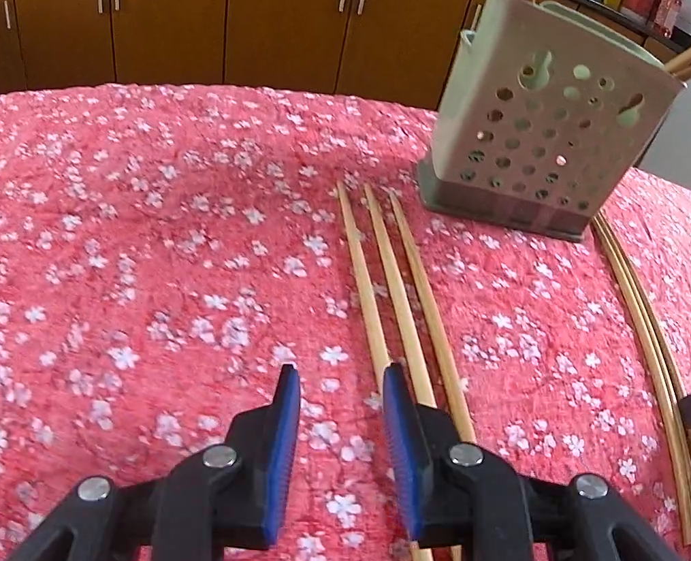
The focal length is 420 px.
Question: Between the point at (x=280, y=436) and the point at (x=556, y=395), which is at greater depth?
Answer: the point at (x=556, y=395)

Question: How far off is the point at (x=235, y=510) from whoever took this picture?
Answer: 6.7 centimeters

Question: Find the distance between the point at (x=556, y=395) and the point at (x=60, y=473).
Answer: 21.7 centimeters

